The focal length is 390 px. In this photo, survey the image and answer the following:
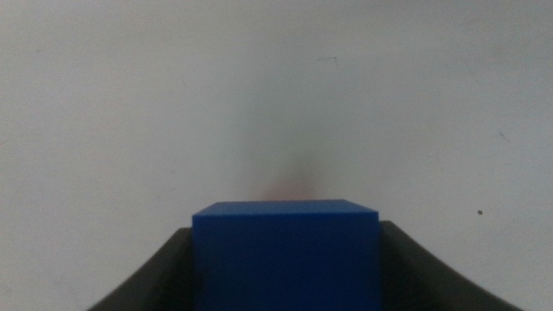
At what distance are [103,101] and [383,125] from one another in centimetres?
20.9

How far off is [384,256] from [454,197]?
0.678 ft

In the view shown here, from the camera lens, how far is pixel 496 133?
295mm

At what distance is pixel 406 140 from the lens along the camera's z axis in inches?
11.57

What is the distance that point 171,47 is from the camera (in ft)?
0.993

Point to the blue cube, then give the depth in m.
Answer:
(285, 254), 0.125 m

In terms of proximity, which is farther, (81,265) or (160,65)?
(160,65)

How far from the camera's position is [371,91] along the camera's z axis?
29.9cm

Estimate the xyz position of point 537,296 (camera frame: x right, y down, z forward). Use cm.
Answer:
(18.5, 10.0, 27.8)

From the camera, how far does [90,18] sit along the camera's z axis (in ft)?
1.001

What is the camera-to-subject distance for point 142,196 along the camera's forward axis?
0.285 metres

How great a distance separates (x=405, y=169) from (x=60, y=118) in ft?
0.840

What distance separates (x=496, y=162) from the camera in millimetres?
292

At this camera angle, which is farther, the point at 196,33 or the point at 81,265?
the point at 196,33

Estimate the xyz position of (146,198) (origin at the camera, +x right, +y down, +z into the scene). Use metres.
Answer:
(-0.093, 0.031, 0.285)

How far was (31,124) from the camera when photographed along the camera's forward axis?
0.958ft

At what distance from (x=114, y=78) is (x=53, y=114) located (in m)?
0.051

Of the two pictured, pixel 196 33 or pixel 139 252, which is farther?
pixel 196 33
